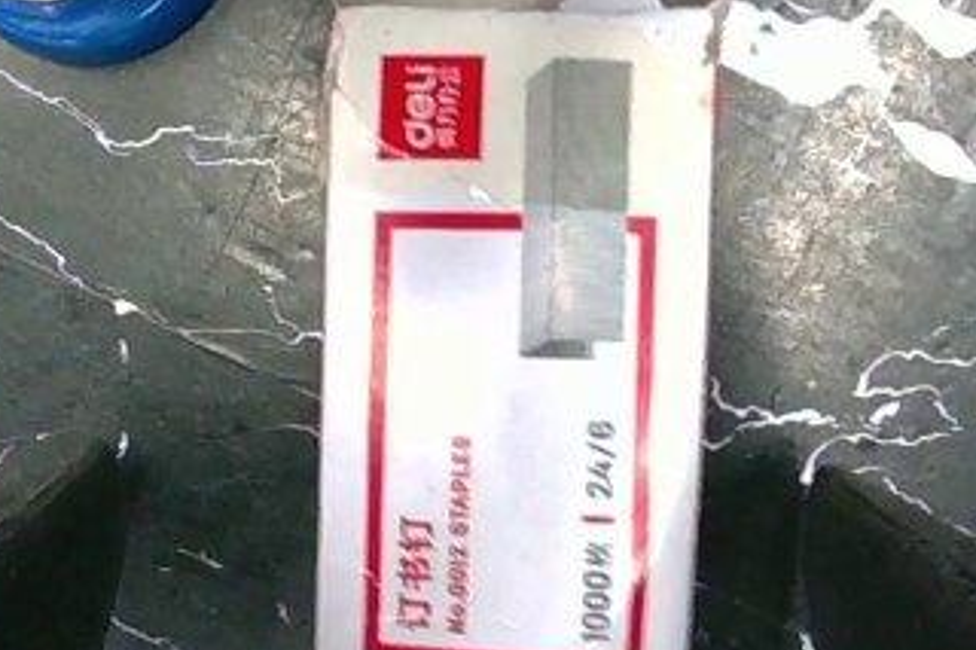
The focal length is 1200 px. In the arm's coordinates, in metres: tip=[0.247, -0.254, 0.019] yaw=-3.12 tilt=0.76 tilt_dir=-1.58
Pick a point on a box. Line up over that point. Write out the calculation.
Box: pixel (529, 38)
Going straight down, the gripper lands at: (454, 495)
Error right in the picture ≈ 0.007 m
Error up in the picture ≈ 0.052 m
Picture right, in the arm's axes = (cos(yaw), sin(yaw)) = (cos(-3.12), sin(-3.12)) = (-1.000, -0.022)
Picture up, in the arm's axes = (-sin(yaw), cos(yaw)) = (0.022, -1.000)
Move = error right × picture right + error up × picture up = 0.007 × (-1.000, -0.022) + 0.052 × (0.022, -1.000) = (-0.006, -0.052) m
New position = tip + move = (0.247, -0.254) + (-0.006, -0.052) = (0.241, -0.306) m
Distance to move = √((-0.006)² + (-0.052)²) = 0.052 m
Lined up to begin with (within 0.02 m)? 0.052 ≥ 0.02, so no
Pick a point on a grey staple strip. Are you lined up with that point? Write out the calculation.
Grey staple strip: pixel (574, 99)
Going straight down, the gripper lands at: (454, 495)
Error right in the picture ≈ 0.011 m
Error up in the picture ≈ 0.046 m
Picture right, in the arm's axes = (cos(yaw), sin(yaw)) = (cos(-3.12), sin(-3.12)) = (-1.000, -0.022)
Picture up, in the arm's axes = (-sin(yaw), cos(yaw)) = (0.022, -1.000)
Move = error right × picture right + error up × picture up = 0.011 × (-1.000, -0.022) + 0.046 × (0.022, -1.000) = (-0.010, -0.046) m
New position = tip + move = (0.247, -0.254) + (-0.010, -0.046) = (0.237, -0.300) m
Distance to move = √((-0.010)² + (-0.046)²) = 0.047 m
Lined up (within 0.02 m)? 0.047 ≥ 0.02, so no
